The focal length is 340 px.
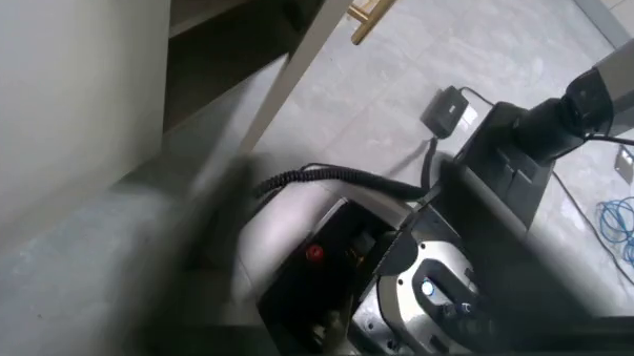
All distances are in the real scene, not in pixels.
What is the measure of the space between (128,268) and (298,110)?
0.536m

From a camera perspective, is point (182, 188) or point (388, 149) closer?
point (182, 188)

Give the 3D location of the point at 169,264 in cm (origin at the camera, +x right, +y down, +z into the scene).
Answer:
(-29.8, 17.5, 69.2)

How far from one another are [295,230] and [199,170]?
0.987 ft

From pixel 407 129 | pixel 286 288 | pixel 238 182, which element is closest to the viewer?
pixel 286 288

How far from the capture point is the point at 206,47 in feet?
2.271

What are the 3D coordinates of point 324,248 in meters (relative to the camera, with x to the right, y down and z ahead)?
(0.013, 0.124, 0.599)

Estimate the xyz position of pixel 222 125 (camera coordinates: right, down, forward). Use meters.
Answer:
(-0.222, -0.123, 0.806)

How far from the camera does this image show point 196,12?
1.300 feet

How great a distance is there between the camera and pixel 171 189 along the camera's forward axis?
72.5cm

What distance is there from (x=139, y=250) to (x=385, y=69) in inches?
34.55

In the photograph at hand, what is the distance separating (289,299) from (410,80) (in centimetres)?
89.7

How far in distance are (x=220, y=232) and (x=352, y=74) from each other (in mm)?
610

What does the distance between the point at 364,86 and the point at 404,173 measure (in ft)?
0.977

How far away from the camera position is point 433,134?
45.29 inches

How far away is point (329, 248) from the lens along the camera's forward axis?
0.604m

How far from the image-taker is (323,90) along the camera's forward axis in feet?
3.172

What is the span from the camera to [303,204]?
608mm

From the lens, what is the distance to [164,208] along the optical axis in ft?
2.332

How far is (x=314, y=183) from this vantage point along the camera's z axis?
0.624m

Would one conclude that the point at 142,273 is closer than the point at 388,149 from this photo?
Yes

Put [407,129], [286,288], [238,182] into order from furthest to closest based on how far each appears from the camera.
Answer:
[407,129], [238,182], [286,288]

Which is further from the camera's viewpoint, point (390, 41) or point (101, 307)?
point (390, 41)
